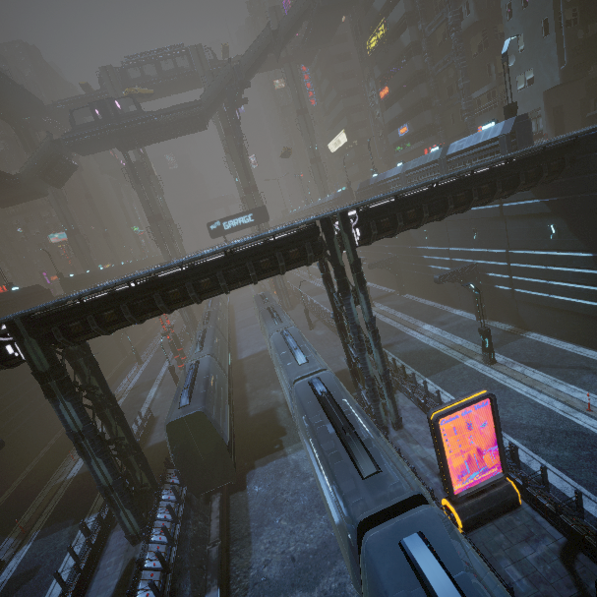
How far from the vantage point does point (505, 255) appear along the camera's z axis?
22.2 meters

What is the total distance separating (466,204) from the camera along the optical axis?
51.2 feet

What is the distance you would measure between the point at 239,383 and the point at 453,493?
22808 mm

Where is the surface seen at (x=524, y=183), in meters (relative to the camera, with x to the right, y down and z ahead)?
(11.35, -5.77, 15.98)

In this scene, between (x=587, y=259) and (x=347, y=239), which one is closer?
(x=347, y=239)

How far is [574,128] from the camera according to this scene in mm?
29630

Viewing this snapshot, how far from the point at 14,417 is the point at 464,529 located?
108 ft

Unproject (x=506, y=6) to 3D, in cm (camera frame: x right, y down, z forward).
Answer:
(1869, -2630, 2874)

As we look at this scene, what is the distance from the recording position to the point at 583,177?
16.0 m

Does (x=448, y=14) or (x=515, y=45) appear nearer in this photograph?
(x=515, y=45)

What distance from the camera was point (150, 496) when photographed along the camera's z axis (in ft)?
57.7

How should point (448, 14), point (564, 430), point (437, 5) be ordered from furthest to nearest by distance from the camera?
point (437, 5), point (448, 14), point (564, 430)

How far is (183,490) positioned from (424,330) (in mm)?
21451

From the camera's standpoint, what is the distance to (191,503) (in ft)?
56.1

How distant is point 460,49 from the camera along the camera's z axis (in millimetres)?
32456

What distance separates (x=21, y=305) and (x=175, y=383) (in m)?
17.9

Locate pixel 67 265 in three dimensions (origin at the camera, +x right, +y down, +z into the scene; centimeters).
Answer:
(-5641, -814, 7607)

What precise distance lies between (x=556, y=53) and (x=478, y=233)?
17148mm

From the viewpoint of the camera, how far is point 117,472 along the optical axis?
14368 mm

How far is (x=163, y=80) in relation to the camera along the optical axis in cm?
5592

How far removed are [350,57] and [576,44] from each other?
143ft

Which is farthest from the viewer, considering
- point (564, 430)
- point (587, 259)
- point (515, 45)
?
point (515, 45)

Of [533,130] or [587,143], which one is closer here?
[587,143]
